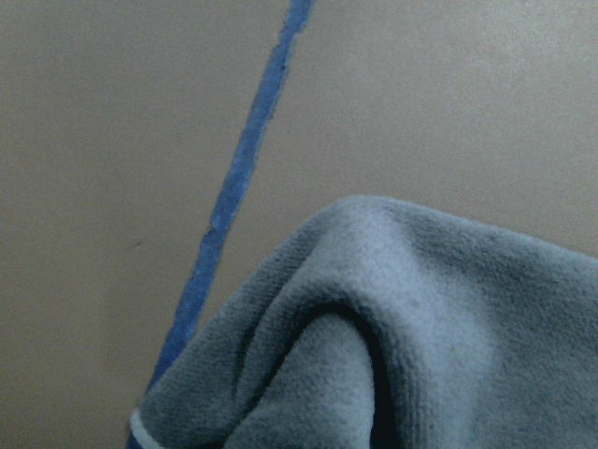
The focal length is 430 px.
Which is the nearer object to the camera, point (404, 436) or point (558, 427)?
point (404, 436)

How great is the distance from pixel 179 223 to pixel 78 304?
0.169 feet

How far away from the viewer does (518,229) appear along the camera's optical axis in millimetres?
167

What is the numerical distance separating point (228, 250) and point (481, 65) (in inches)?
4.89

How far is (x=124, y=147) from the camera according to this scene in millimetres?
174

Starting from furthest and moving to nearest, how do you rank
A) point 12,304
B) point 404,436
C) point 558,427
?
point 12,304 > point 558,427 > point 404,436

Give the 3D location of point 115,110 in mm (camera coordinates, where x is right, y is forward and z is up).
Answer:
(-75, 175, 45)

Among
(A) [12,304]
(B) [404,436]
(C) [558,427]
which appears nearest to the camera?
(B) [404,436]

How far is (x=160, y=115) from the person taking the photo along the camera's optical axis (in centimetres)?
17.4

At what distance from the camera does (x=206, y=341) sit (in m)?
0.15

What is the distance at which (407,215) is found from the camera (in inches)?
6.39

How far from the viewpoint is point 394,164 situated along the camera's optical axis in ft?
0.56

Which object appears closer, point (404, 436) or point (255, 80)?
point (404, 436)

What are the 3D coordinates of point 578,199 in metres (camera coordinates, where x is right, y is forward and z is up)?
(0.108, 0.167, 0.009)

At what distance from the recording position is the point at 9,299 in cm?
17.2

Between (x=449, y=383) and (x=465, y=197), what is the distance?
70 millimetres

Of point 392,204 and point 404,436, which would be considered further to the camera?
point 392,204

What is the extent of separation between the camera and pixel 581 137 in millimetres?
169

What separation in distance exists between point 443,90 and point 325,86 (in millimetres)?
47

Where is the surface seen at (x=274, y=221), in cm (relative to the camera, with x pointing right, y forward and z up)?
(-1.0, 17.0, 0.1)

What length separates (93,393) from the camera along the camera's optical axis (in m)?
0.17

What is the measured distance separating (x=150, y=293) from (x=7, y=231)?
0.210 ft

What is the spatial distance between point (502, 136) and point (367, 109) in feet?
0.18
